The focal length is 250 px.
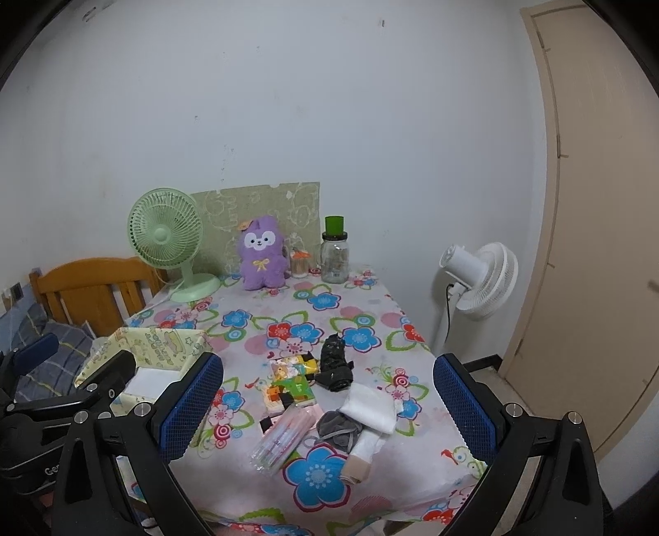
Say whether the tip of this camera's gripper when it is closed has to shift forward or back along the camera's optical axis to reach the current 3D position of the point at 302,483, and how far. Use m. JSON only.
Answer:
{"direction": "forward", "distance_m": 0.098}

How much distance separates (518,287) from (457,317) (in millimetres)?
405

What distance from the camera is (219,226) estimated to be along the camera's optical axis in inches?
29.55

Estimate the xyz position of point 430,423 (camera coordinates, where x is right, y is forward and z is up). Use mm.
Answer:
(145, 296, -197)

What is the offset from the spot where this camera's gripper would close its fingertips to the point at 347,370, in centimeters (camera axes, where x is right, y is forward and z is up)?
(3.0, 23.9, -9.7)

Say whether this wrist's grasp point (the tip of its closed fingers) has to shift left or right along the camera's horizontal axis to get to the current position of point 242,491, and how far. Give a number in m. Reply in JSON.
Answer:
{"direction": "left", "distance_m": 0.100}

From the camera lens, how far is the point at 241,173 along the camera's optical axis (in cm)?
69.3

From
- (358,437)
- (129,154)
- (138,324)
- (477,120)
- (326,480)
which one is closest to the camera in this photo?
(326,480)

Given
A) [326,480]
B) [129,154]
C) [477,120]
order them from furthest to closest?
[477,120] > [129,154] > [326,480]

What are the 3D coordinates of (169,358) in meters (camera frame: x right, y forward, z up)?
(-0.272, 0.362, -0.130)

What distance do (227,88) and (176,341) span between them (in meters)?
0.722

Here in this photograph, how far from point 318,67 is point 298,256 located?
609mm

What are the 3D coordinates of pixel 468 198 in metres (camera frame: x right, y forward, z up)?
(0.533, 0.816, 0.320)

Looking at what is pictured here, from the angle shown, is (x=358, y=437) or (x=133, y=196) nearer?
(x=358, y=437)

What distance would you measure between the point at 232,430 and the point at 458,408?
1.053 ft

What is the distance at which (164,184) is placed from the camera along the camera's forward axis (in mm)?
657

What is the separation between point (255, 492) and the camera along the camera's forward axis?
210 mm

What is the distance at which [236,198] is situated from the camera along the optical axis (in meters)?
0.723

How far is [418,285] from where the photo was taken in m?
0.936

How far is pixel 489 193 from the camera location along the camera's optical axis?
2.677ft

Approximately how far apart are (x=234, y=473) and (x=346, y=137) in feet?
2.750

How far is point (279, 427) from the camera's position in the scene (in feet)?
0.898

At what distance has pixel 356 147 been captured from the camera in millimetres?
706

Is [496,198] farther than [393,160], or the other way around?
[496,198]

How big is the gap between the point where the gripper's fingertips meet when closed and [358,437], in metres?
0.218

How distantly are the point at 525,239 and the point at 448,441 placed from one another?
1.100 meters

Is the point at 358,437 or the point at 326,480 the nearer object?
the point at 326,480
